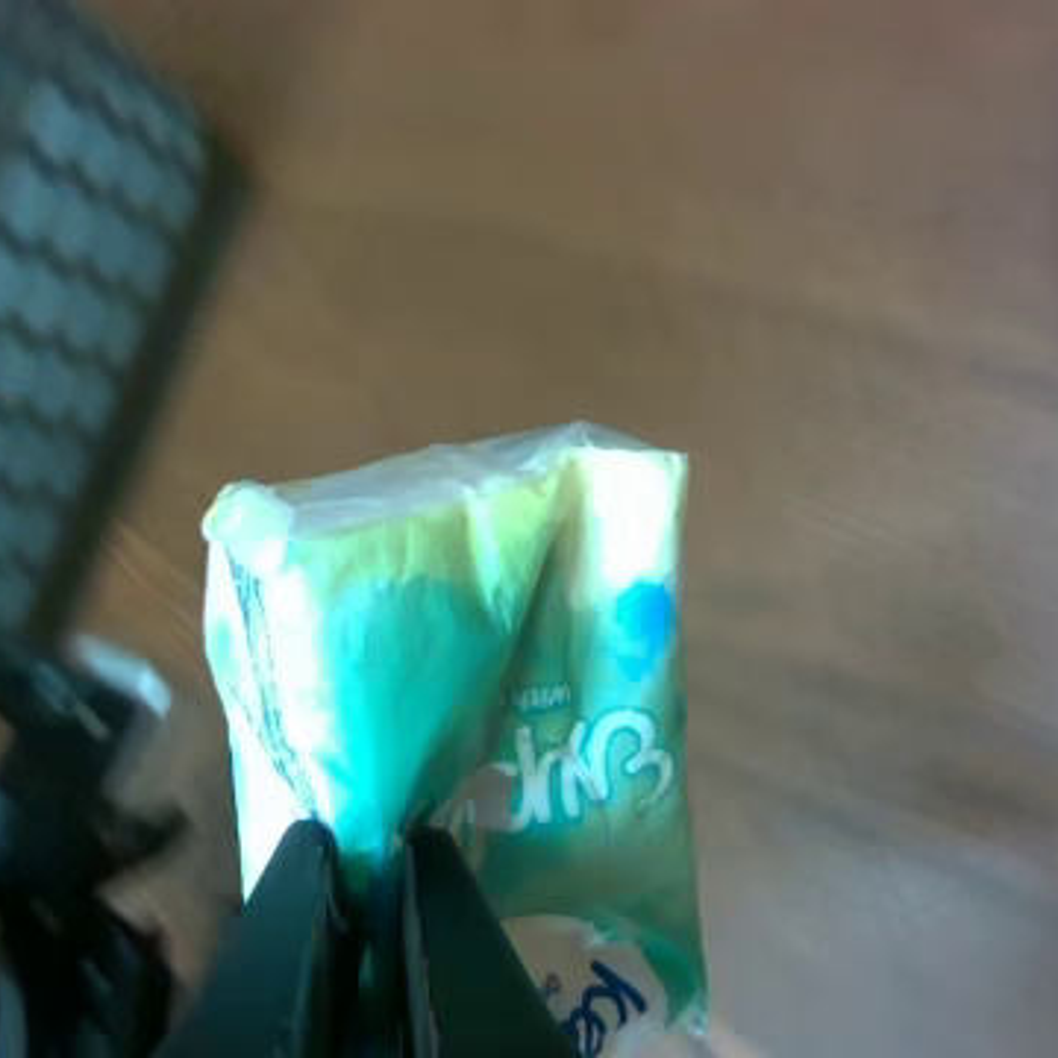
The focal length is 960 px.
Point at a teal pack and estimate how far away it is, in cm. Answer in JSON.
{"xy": [442, 606], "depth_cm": 8.8}
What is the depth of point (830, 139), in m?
0.313
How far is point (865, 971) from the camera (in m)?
0.259
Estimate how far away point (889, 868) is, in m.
0.261
